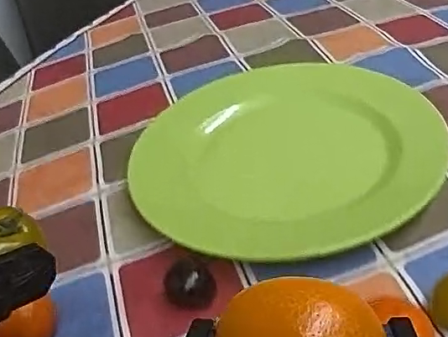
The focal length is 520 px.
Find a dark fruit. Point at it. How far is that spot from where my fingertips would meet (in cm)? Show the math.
Where the fingertips would meet: pixel (305, 335), depth ≈ 12.9 cm
Dark fruit: pixel (188, 282), depth ≈ 26.2 cm
Forward = object depth - fingertip depth = 26.2 - 12.9 = 13.3 cm
Right of the fingertips ≈ -6.0 cm
Down from the fingertips ≈ 1.0 cm
Straight-line distance = √(forward² + right² + down²) = √(13.3² + (-6.0)² + 1.0²) = 14.6 cm
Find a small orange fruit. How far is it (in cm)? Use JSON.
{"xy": [29, 328], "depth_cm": 24.0}
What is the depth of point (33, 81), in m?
0.53
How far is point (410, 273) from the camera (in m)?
0.28
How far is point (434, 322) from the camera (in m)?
0.25
